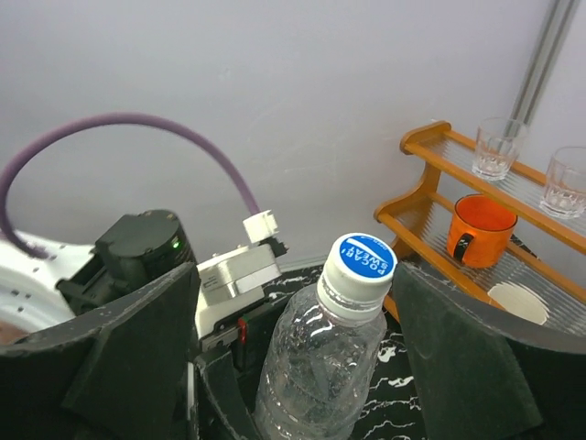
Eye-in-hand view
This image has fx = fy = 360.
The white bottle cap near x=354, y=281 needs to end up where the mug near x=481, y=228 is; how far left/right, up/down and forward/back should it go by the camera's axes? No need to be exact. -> right: 9 inches, then up: 1 inch, then forward: 14 inches
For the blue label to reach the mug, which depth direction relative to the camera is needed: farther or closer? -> farther
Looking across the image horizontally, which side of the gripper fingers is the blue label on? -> right
